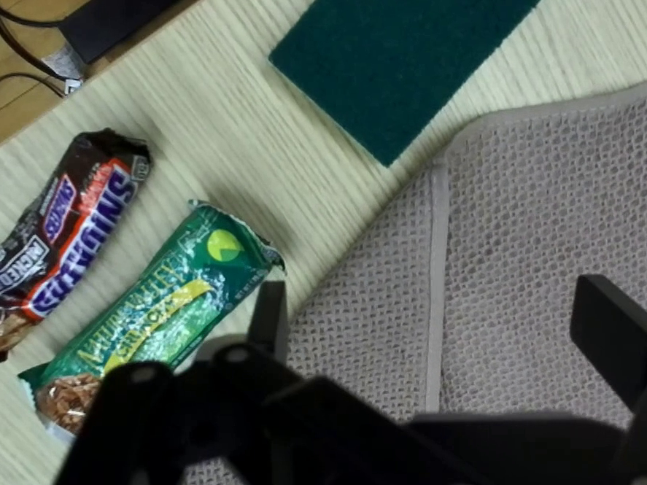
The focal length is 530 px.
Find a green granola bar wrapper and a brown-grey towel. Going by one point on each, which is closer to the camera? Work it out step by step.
Green granola bar wrapper: pixel (171, 296), depth ≈ 23.2 cm
Brown-grey towel: pixel (515, 201), depth ≈ 25.8 cm
Comparison: 23.2 < 25.8
Closer to the camera: green granola bar wrapper
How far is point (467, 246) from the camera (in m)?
0.261
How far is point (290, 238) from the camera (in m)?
0.256
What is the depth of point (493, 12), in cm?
22.3
